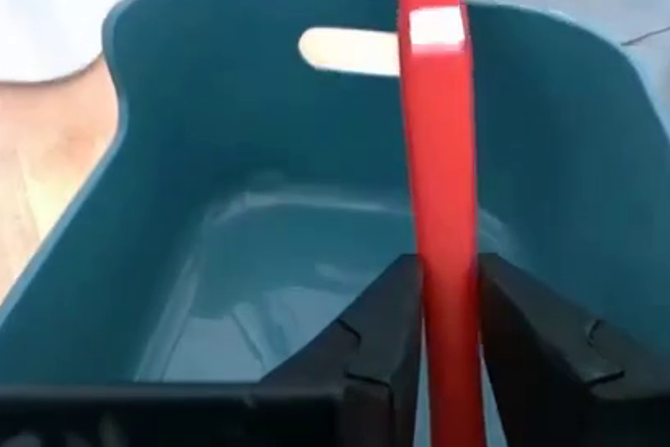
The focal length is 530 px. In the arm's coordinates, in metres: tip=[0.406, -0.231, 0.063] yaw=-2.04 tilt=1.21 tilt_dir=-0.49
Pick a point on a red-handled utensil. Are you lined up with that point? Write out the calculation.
Red-handled utensil: pixel (434, 132)
Where the gripper would land, going straight down: (446, 273)
Gap right in the image ≈ -0.005 m
Gap up in the image ≈ 0.005 m
Image right, in the arm's axes = (cos(yaw), sin(yaw)) = (cos(-2.04), sin(-2.04)) = (-0.452, -0.892)
Image up, in the arm's axes = (-sin(yaw), cos(yaw)) = (0.892, -0.452)
Move = gap right × image right + gap up × image up = -0.005 × (-0.452, -0.892) + 0.005 × (0.892, -0.452) = (0.007, 0.002) m
Target = tip + move = (0.406, -0.231) + (0.007, 0.002) = (0.413, -0.229) m
Length of the move = √(0.007² + 0.002²) = 0.007 m
Lined up (within 0.02 m)? 0.007 < 0.02, so yes
